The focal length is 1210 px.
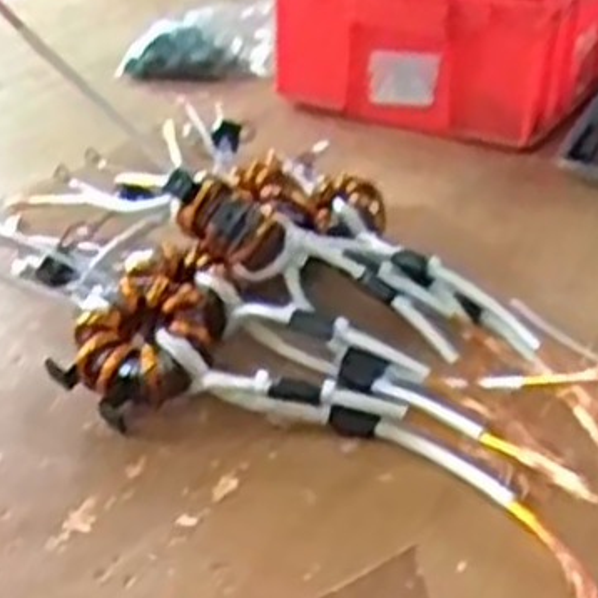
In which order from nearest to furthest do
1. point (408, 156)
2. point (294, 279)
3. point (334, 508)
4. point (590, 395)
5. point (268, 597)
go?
point (268, 597)
point (334, 508)
point (590, 395)
point (294, 279)
point (408, 156)

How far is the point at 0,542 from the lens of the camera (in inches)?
24.82

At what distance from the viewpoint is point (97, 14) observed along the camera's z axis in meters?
1.570

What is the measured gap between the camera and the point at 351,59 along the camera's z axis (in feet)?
3.972

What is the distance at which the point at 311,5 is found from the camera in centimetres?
121.3

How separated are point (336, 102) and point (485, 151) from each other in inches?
6.41

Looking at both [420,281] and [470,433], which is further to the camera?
[420,281]

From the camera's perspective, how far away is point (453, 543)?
0.639 metres

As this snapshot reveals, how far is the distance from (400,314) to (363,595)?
230 millimetres

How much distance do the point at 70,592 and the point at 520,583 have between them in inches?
8.92

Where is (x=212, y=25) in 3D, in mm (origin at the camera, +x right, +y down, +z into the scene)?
(-93, -297, 1369)

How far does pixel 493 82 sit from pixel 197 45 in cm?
36.4

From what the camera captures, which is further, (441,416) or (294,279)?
(294,279)

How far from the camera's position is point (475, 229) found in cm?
104.2

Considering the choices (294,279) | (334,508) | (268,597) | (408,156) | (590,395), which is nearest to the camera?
(268,597)

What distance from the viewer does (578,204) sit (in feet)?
3.563

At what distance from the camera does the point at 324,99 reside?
1254 mm

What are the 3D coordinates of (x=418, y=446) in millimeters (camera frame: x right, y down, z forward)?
(71, 87, 712)

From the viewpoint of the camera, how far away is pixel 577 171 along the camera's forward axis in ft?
3.677

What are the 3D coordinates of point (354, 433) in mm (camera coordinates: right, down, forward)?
(34, 81, 723)

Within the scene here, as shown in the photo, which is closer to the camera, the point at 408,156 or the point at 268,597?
the point at 268,597

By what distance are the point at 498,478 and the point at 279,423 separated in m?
0.145

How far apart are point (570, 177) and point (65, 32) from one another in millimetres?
710
